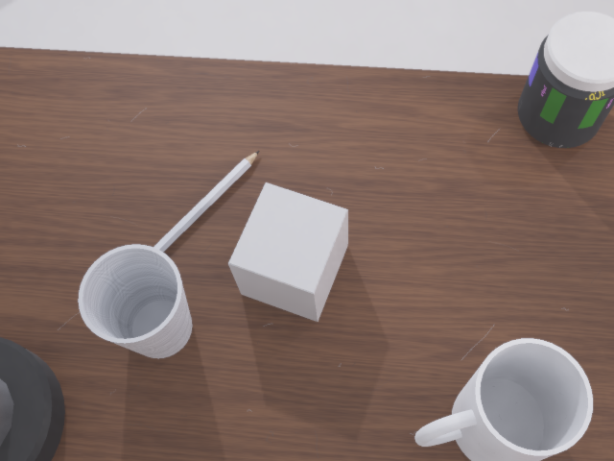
**Question:** Under 1 m from the camera, the jar near [577, 79]?
**Answer:** yes

**Question:** Please tell me the depth of the pencil near [205, 203] as seen from the camera. (in meters)
**Answer:** 0.625 m

**Question:** Identify whichever of the spot at [524, 49] and the mug near [517, 405] lies farther from the camera.
**Answer:** the spot at [524, 49]

**Question:** Find the depth of the cup near [136, 301]. (in meters)
**Answer:** 0.583 m

**Question:** Camera-to-spot at [237, 230] range (meters)?
**Answer:** 0.623 m

**Question:** how far the pencil near [205, 203] from the mug near [517, 405]
(in meters)
**Answer:** 0.308 m

**Question:** At what distance from the camera does the spot at [580, 360] appear (meters)?
**Answer:** 0.563 m

**Question:** Need depth of the spot at [591, 363] from the camera. (in meters)
**Answer:** 0.561 m

